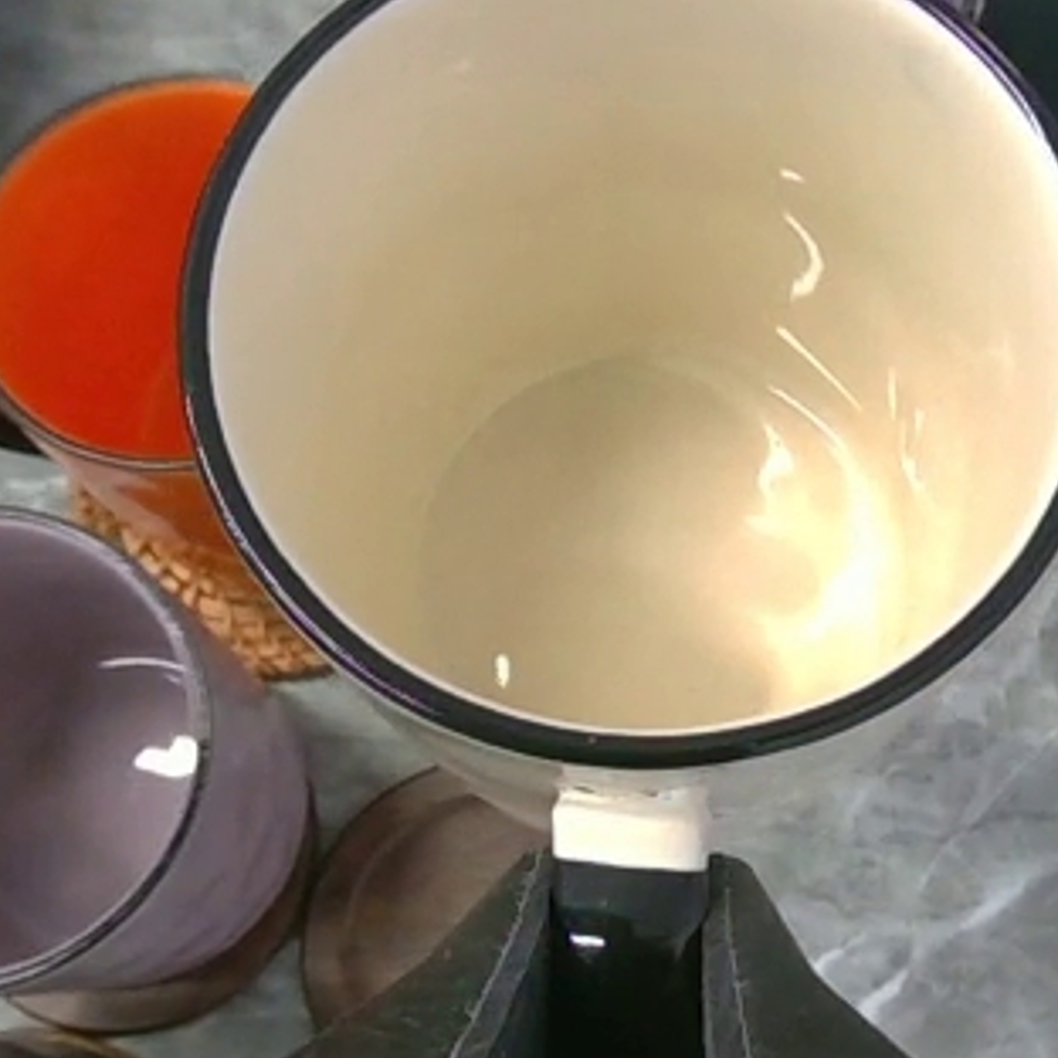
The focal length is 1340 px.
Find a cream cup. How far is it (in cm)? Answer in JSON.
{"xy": [659, 361], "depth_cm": 17.6}
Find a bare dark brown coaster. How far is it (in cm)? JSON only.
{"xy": [418, 903], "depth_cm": 31.8}
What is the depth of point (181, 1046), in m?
0.314
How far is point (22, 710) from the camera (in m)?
0.311
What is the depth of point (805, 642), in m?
0.165
